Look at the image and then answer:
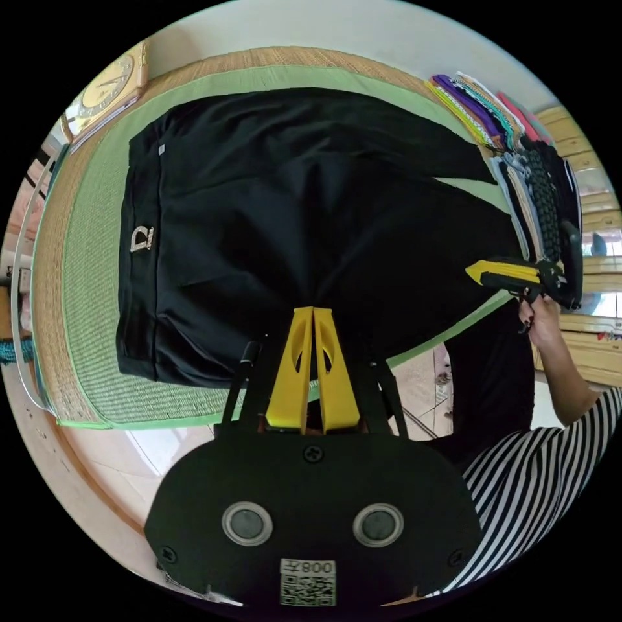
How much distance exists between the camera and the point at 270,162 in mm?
169

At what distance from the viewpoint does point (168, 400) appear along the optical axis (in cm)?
16.6

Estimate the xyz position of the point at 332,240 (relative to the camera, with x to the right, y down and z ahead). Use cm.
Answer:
(1.9, -8.2, 18.5)

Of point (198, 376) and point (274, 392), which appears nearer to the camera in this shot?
point (274, 392)

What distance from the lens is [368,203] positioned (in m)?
0.189

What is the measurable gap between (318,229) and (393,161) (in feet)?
0.578

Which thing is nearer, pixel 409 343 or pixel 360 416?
pixel 360 416

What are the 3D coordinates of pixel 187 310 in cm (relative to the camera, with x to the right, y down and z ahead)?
(-13.2, -0.7, 16.3)

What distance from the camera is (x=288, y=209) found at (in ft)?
0.568

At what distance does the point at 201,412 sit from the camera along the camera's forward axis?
0.564 feet

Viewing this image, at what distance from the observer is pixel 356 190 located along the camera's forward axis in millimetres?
185

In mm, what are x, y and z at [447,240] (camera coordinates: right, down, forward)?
(198, -114, 215)

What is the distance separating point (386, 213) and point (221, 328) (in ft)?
0.751

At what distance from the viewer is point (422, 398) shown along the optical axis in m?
0.871

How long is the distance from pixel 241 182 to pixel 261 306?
5.78 inches

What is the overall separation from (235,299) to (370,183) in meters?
0.213

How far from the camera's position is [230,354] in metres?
0.171

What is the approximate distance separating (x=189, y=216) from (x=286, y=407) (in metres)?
0.218

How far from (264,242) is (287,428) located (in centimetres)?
16.9

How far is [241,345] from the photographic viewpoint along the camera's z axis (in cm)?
17.1

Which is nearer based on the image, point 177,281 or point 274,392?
point 274,392
